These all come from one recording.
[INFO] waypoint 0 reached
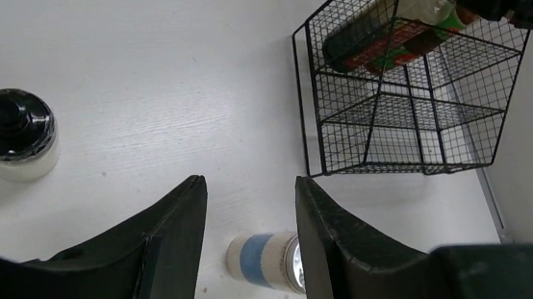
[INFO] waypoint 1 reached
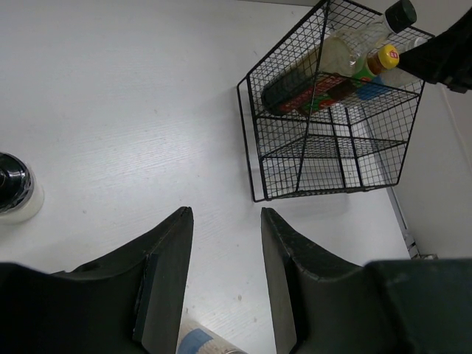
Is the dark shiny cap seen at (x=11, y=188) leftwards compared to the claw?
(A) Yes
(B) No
A
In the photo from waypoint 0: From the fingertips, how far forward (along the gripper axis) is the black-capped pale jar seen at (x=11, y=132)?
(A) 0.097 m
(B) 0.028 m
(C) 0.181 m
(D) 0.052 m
A
